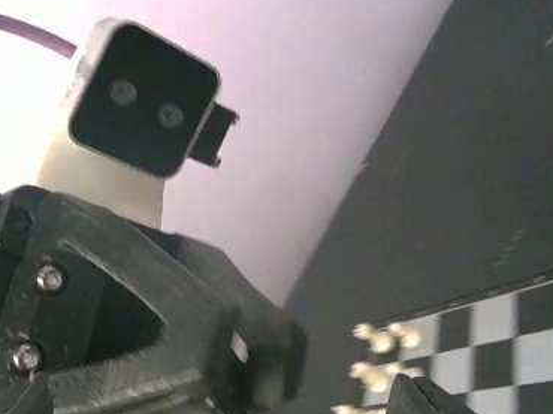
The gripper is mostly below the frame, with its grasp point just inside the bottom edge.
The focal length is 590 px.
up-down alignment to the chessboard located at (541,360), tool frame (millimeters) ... 157 down
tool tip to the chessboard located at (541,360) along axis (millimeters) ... 197
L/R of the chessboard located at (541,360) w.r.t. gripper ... right
